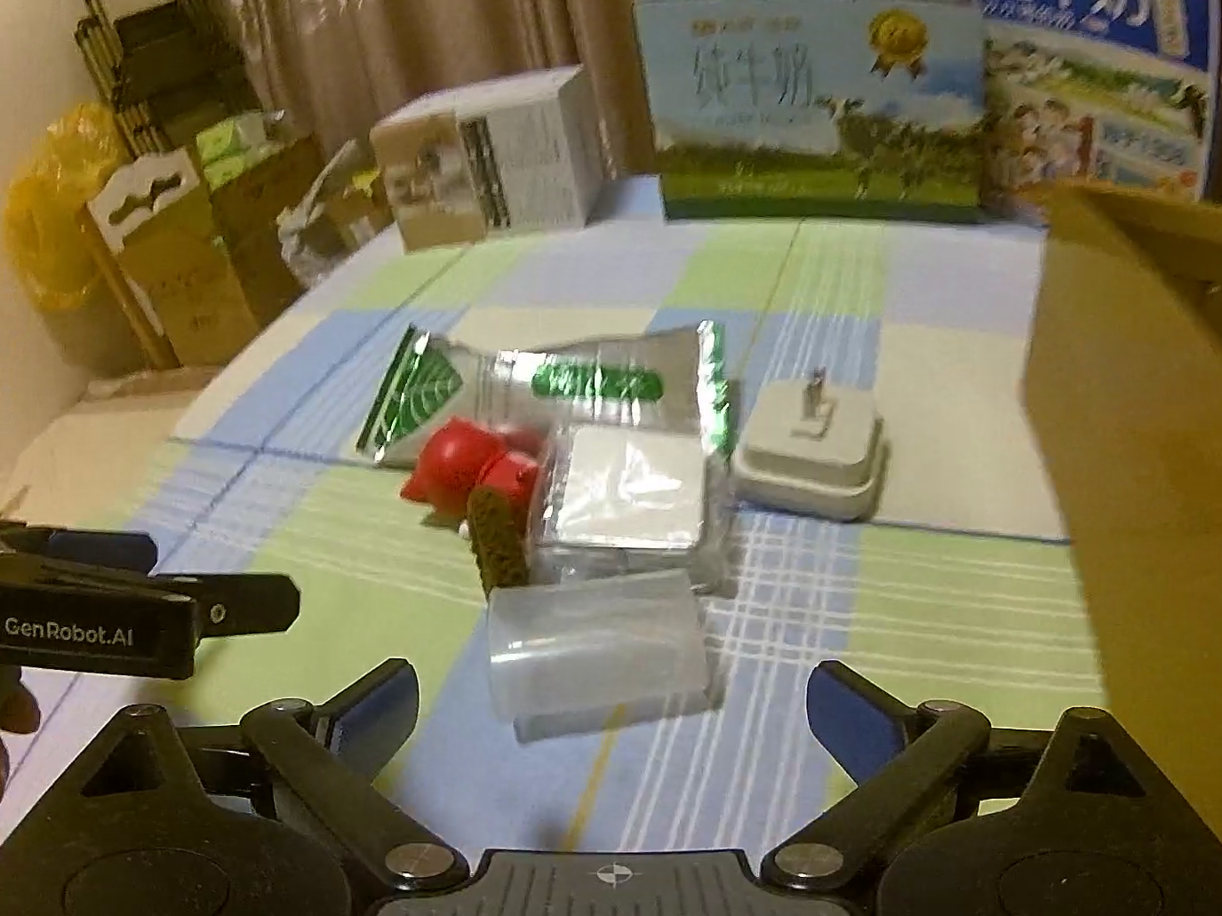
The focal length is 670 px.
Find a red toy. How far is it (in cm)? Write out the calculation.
Position in the image: (459, 458)
Edges: (456, 517), (497, 435)
Apparent size = √((497 - 456)² + (517 - 435)²) = 92 px
Real size ≈ 4.1 cm
Distance = focal length × real size / apparent size = 670 × 4.1 / 92 = 29.9 cm
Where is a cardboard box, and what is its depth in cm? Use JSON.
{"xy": [1175, 374], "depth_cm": 14.0}
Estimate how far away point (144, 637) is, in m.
0.13
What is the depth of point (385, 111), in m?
1.36
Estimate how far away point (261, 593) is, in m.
0.18
